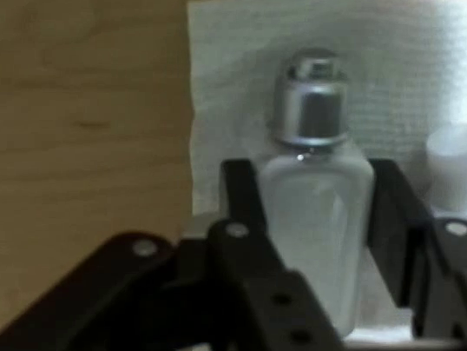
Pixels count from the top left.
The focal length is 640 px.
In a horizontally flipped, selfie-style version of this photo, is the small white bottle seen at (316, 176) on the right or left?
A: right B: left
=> B: left
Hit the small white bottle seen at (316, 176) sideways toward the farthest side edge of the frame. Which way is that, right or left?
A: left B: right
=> A: left
